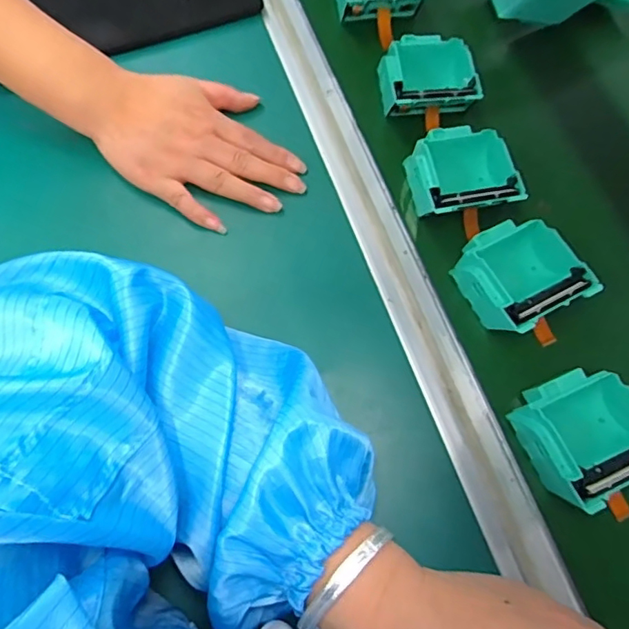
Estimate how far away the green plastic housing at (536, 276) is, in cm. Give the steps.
Edge pixels: (472, 309), (573, 251)
Physical size: about 8.6 cm
Size in pixels = sqrt((573 - 472)^2 + (309 - 251)^2) = 116 px
Focal length: about 540 px
Depth = focal length * physical size / size in pixels = 540 * 8.6 / 116 = 40.0 cm
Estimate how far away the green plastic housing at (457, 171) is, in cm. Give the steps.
Edge pixels: (405, 180), (513, 161)
Physical size: about 8.7 cm
Size in pixels = sqrt((513 - 405)^2 + (180 - 161)^2) = 110 px
Depth = focal length * physical size / size in pixels = 540 * 8.7 / 110 = 42.7 cm
